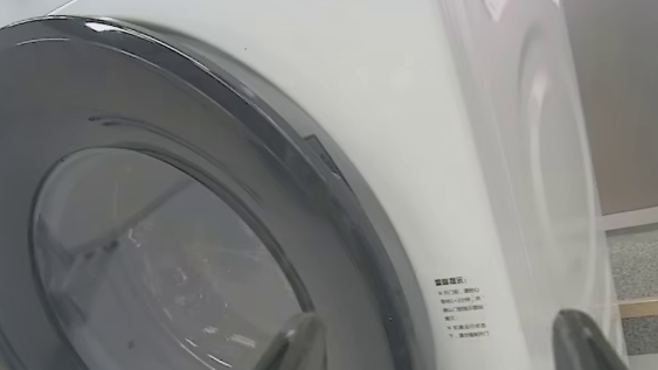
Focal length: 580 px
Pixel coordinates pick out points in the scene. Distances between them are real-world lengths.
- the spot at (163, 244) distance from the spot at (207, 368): 13.0 cm
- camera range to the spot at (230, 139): 39.9 cm
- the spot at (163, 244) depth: 53.6 cm
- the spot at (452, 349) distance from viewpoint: 39.4 cm
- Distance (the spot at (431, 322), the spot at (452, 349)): 2.5 cm
